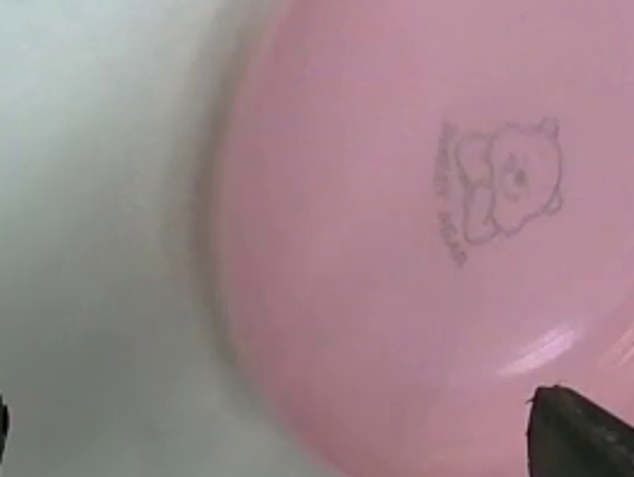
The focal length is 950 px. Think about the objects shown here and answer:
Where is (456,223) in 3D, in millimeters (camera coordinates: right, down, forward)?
(42, -4, 288)

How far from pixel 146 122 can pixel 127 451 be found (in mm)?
93

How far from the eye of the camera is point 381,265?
0.28 m

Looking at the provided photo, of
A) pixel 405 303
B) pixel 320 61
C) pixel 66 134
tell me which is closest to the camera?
pixel 66 134

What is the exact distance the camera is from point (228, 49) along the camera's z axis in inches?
10.00

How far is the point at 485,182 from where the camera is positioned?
0.947 ft

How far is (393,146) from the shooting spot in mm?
277

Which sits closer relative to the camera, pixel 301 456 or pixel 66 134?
pixel 66 134

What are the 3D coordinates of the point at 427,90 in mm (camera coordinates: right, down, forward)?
(31, -42, 277)

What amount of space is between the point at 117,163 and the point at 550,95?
0.432 ft

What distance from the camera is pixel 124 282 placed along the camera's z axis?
0.26 metres

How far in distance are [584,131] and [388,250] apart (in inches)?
2.88

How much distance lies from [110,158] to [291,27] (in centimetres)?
6.0

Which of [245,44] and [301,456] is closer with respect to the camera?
[245,44]

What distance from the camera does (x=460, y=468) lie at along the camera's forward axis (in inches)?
11.77

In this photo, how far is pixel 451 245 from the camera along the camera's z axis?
0.29m

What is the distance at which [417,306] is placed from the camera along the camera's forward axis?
28.9 cm

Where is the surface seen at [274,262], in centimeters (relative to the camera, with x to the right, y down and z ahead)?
(-1.2, 0.7, 26.9)

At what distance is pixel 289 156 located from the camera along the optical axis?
266 mm

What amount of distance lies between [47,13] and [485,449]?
0.18 m

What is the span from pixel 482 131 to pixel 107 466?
0.15m

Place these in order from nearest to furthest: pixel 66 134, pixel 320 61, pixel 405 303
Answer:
pixel 66 134 < pixel 320 61 < pixel 405 303
